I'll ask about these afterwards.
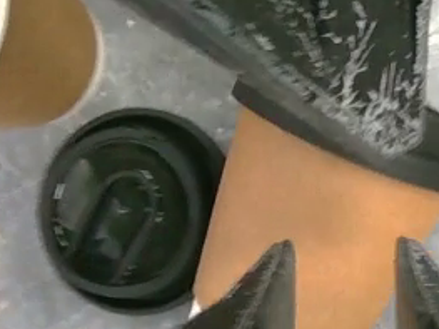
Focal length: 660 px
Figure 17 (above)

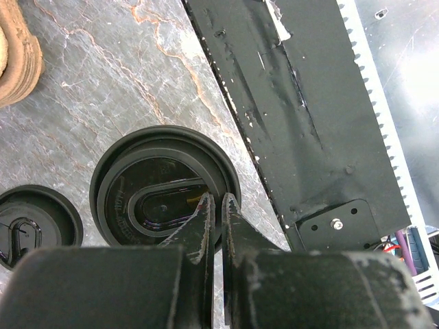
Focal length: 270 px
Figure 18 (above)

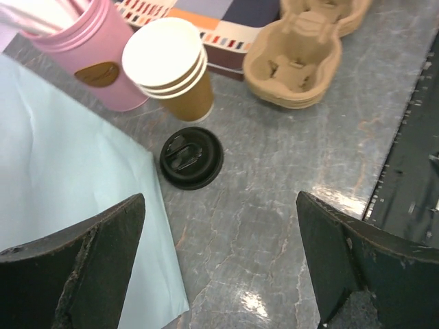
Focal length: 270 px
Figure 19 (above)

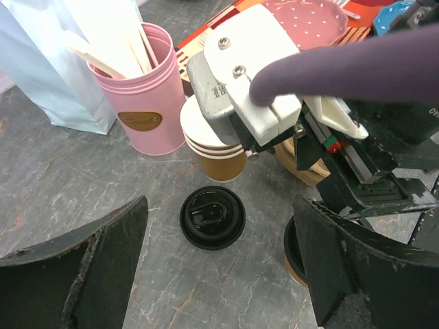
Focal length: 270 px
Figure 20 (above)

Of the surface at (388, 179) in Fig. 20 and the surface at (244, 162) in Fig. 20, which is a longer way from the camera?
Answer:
the surface at (244, 162) in Fig. 20
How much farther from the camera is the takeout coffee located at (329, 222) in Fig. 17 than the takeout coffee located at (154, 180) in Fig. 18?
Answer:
3.5 centimeters
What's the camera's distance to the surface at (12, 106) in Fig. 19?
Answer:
around 18.7 centimeters
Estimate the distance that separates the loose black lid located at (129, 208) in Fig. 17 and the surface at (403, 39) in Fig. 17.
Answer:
around 19.0 centimeters
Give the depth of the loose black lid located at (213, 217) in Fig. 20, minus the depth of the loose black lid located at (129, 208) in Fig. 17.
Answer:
7.0 centimeters
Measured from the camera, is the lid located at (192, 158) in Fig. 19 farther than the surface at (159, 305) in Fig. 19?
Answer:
yes
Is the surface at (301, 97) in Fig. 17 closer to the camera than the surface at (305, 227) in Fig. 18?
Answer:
yes
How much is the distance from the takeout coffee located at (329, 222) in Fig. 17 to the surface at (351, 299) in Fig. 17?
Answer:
around 3.1 centimeters
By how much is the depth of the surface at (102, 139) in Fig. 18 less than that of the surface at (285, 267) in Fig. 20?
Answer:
8.5 centimeters
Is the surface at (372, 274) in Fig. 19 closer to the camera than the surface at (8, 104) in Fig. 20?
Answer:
yes
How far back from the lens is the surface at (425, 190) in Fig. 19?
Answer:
around 29.7 centimeters
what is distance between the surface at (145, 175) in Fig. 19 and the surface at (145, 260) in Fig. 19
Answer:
around 10.5 centimeters
